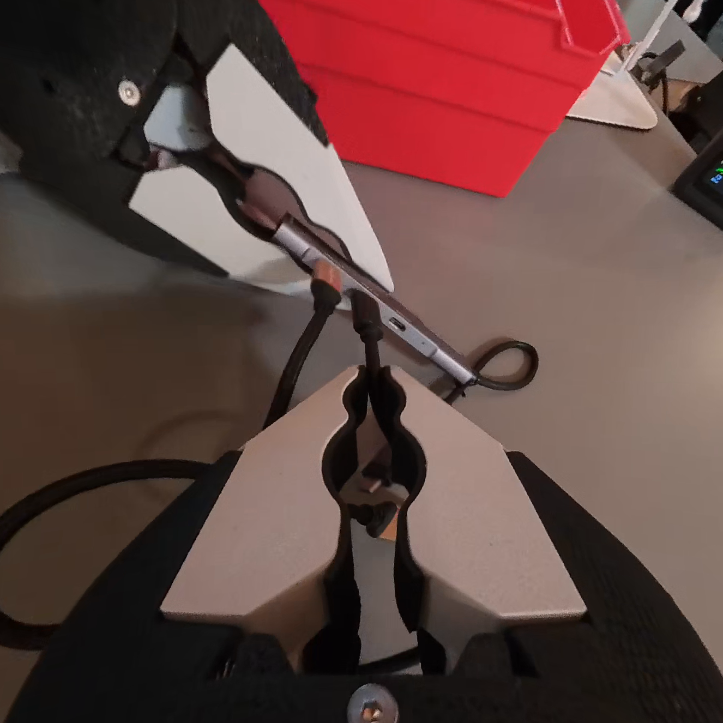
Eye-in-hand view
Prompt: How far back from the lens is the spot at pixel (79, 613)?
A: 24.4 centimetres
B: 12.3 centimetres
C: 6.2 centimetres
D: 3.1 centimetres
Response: C: 6.2 centimetres

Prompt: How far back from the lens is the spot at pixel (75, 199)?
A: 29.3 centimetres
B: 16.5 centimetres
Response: B: 16.5 centimetres

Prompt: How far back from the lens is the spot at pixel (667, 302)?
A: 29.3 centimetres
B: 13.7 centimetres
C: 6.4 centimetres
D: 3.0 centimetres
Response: A: 29.3 centimetres

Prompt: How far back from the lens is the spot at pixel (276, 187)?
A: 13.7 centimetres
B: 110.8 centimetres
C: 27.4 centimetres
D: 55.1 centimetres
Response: C: 27.4 centimetres

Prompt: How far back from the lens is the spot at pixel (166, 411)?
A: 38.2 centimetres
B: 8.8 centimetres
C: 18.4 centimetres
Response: C: 18.4 centimetres

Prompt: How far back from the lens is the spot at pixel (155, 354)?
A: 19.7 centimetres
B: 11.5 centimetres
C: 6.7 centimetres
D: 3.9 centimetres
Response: A: 19.7 centimetres

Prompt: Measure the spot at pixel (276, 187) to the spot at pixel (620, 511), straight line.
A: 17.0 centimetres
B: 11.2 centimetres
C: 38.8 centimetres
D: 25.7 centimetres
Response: D: 25.7 centimetres

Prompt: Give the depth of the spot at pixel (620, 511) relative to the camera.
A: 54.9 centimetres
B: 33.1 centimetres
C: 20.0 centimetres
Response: C: 20.0 centimetres

